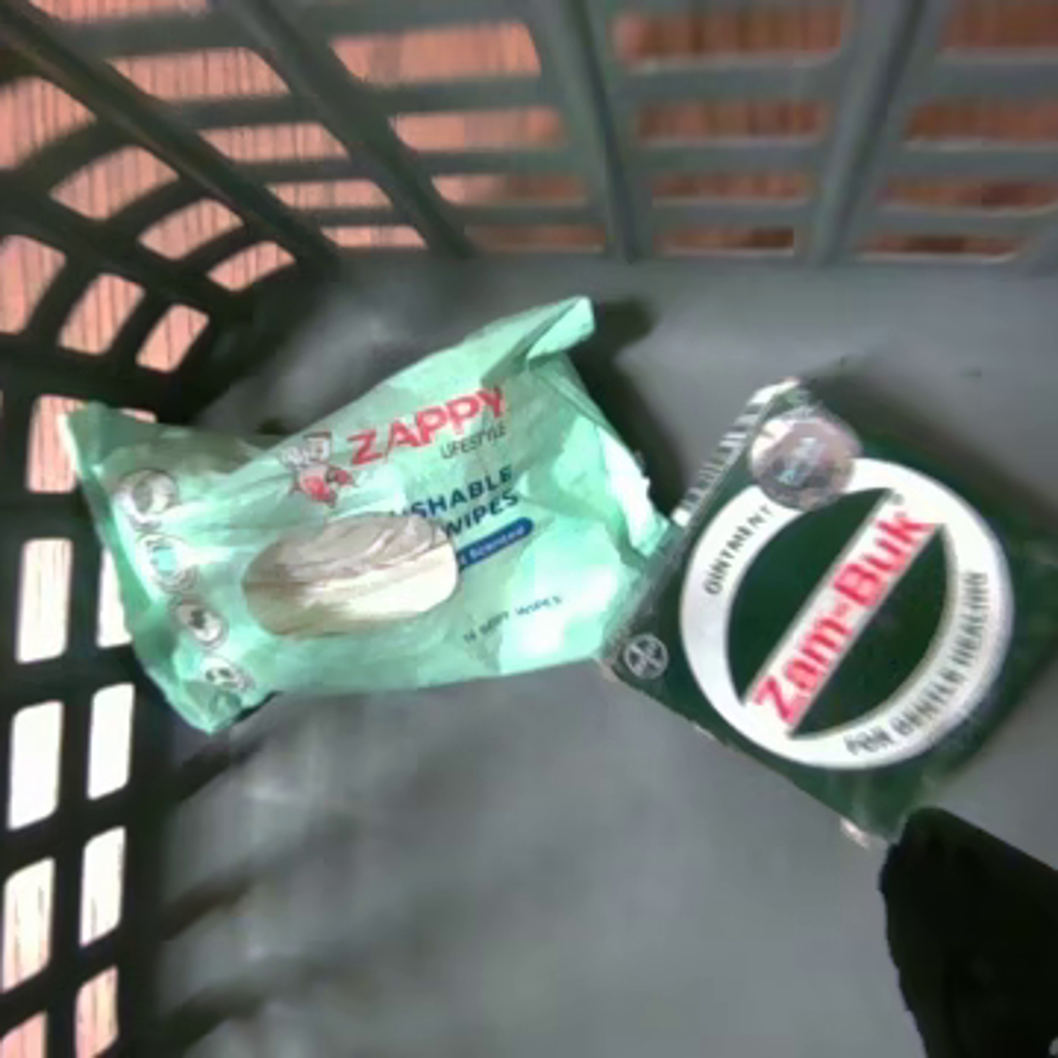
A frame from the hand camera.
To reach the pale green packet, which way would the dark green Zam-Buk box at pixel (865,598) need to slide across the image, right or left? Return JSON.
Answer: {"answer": "left"}
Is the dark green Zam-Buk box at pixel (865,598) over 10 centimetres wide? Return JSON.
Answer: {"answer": false}
